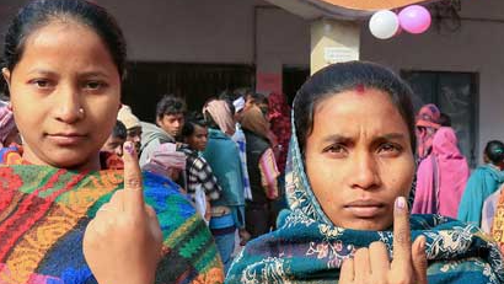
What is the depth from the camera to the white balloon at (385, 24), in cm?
881.2
